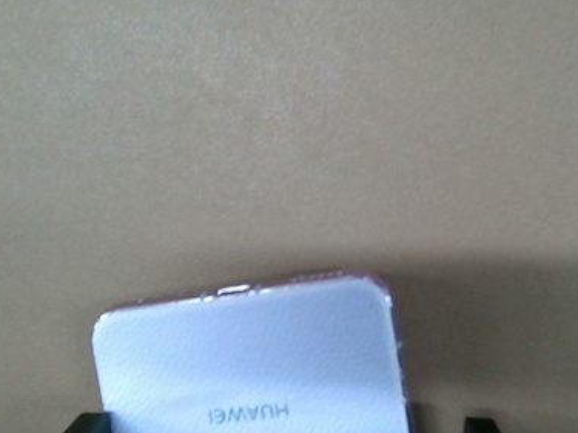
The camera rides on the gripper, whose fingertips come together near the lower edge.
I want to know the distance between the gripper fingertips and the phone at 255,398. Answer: Measured at the fingertips, my distance to the phone at 255,398 is 2.9 centimeters.
